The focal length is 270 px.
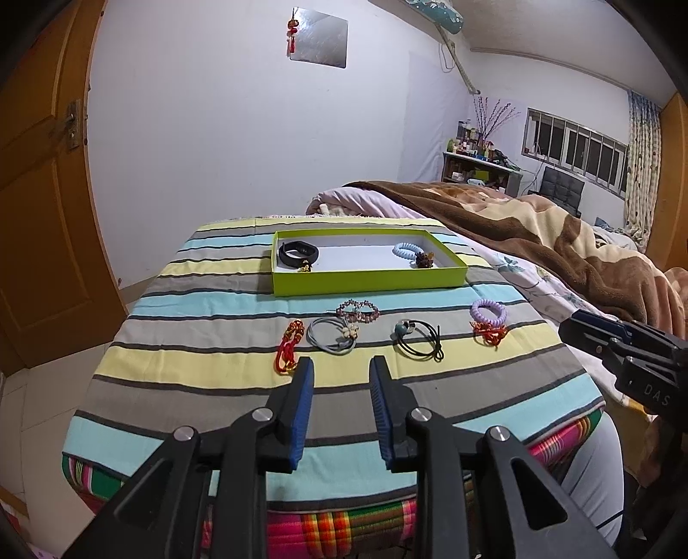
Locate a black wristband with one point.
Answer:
(298,254)

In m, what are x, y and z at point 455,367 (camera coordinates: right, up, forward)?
(0.117, -0.073, 0.242)

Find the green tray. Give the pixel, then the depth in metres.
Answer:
[370, 282], 0.336 metres

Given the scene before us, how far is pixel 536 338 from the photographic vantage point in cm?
27.6

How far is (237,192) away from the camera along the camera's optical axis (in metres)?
1.26

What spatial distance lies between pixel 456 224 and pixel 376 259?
0.50 m

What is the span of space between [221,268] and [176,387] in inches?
8.74

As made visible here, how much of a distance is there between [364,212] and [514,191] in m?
2.13

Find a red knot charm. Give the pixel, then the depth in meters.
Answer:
[289,346], 0.251 meters

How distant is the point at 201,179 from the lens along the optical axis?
1096 mm

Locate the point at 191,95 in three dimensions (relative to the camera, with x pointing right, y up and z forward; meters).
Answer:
(-0.696, 0.936, 0.822)

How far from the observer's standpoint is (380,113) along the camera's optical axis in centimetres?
152.9

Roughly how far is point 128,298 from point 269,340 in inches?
51.98

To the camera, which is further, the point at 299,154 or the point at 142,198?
the point at 299,154

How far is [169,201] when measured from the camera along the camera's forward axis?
1.04 meters

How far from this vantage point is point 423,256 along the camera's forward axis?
39.6cm

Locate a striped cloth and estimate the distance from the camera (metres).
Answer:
(207, 357), 0.233 metres

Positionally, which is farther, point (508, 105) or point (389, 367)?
point (508, 105)

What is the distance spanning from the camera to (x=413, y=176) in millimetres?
2056

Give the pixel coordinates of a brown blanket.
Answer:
(538, 241)

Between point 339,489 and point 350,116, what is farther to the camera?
point 350,116

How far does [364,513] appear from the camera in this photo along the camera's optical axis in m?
0.13

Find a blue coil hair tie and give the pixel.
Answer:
[406, 250]
